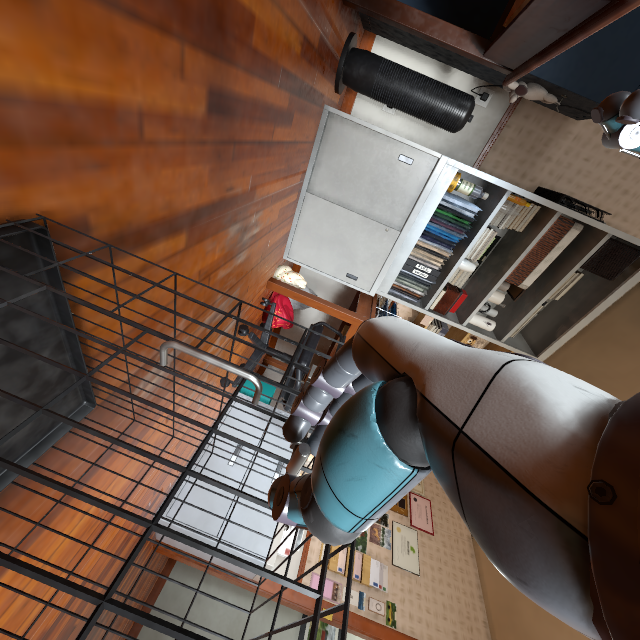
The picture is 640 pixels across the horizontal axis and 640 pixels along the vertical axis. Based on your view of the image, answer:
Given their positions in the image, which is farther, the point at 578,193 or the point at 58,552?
the point at 578,193

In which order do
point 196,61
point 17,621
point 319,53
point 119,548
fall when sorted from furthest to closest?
point 119,548, point 319,53, point 17,621, point 196,61

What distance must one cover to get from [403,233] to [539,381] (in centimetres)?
176.4

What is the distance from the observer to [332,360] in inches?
7.19

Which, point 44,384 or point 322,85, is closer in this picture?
point 44,384

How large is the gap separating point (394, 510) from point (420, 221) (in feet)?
7.814

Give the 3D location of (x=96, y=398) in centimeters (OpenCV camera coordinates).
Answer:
(-53.2, 18.7, 64.5)

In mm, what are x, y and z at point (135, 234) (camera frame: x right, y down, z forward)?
(-378, -175, 555)

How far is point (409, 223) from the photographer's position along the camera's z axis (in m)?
1.639

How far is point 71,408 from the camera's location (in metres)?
0.577

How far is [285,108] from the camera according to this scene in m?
0.991

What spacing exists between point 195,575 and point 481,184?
3993 millimetres

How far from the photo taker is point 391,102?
145.9 centimetres

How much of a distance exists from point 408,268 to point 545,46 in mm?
1152

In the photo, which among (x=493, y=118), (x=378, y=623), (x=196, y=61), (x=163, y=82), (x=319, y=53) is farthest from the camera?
(x=378, y=623)

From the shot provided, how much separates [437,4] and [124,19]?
1459 millimetres

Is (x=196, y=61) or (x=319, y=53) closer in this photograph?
(x=196, y=61)

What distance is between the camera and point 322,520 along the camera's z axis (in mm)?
108

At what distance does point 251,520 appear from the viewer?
1.613 meters

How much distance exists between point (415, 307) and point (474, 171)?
0.898m

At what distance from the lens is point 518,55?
955 millimetres

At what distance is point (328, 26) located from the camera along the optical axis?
3.483 ft

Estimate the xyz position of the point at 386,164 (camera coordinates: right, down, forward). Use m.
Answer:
(0.375, -0.877, 1.529)
